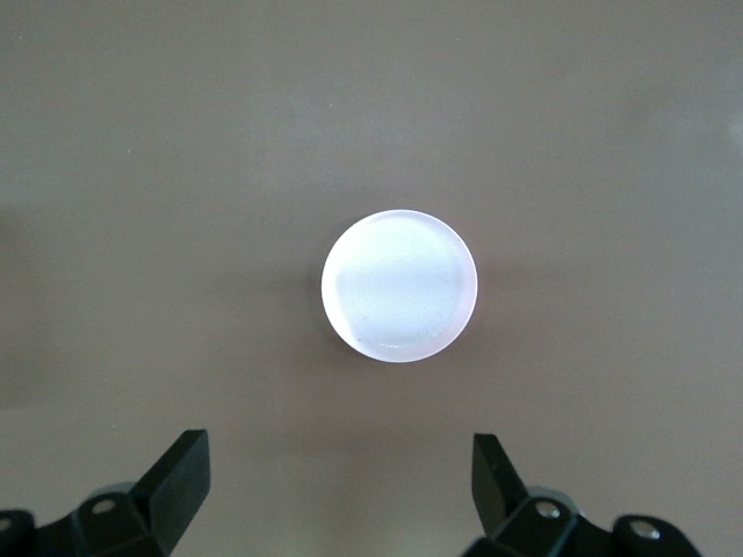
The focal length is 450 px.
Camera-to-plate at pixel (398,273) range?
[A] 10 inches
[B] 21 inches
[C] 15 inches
B
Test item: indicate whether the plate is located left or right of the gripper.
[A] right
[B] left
A
